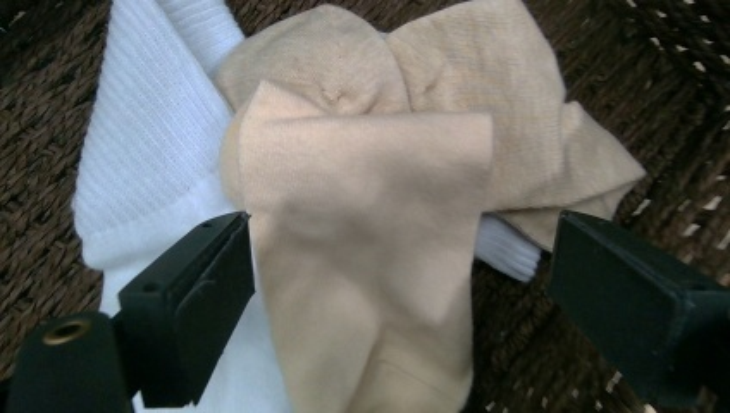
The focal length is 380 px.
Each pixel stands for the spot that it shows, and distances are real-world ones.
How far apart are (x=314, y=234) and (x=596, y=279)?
0.081 m

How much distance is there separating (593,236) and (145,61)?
0.460ft

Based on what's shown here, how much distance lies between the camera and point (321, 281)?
13.3 cm

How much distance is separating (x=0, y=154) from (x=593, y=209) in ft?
0.775

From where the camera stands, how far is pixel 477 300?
0.164m

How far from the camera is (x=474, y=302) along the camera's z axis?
0.164m

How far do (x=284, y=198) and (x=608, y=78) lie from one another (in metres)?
0.166

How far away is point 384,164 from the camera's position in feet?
0.382

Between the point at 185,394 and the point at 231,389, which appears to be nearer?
the point at 185,394

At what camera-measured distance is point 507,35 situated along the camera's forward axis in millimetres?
140

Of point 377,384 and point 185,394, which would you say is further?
point 377,384

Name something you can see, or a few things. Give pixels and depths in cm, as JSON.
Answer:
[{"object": "white ribbed sock", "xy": [145, 136], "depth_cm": 12.6}]

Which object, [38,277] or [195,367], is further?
[38,277]

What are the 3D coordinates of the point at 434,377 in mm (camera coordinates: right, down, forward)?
(27, 66, 143)

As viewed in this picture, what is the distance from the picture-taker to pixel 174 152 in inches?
5.12

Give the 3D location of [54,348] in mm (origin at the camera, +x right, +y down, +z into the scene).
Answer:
(-48, 22, 57)

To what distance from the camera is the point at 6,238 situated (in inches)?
5.54

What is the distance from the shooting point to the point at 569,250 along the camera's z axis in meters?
0.086
